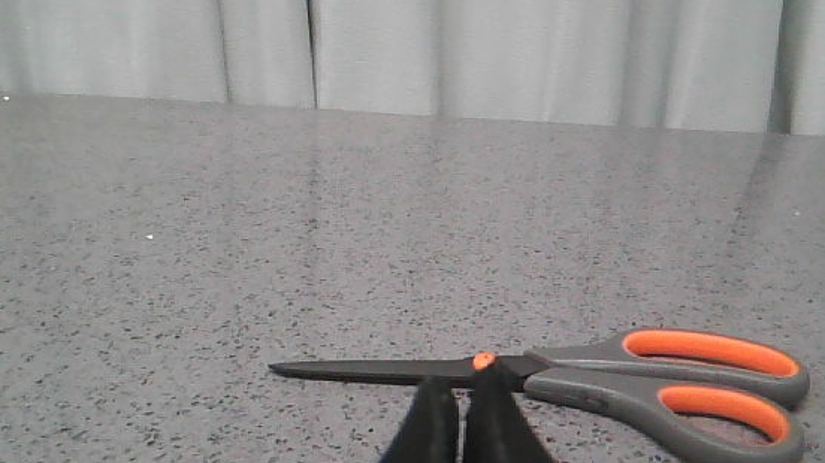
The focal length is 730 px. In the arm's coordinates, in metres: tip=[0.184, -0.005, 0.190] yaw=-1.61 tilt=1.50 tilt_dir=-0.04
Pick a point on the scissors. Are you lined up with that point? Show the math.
Scissors: pixel (613, 383)
Where the gripper would land if it went straight down: below the image
Error right in the image ≈ 0.062 m
Error up in the image ≈ 0.131 m
Image right, in the arm's axes = (cos(yaw), sin(yaw)) = (cos(-1.61), sin(-1.61)) = (-0.039, -0.999)
Image up, in the arm's axes = (-sin(yaw), cos(yaw)) = (0.999, -0.039)
Move = error right × image right + error up × image up = 0.062 × (-0.039, -0.999) + 0.131 × (0.999, -0.039) = (0.128, -0.067) m
Target = tip + move = (0.184, -0.005) + (0.128, -0.067) = (0.312, -0.072) m
Length of the move = √(0.128² + (-0.067)²) = 0.144 m
Lined up (within 0.02 m)? 0.144 ≥ 0.02, so no
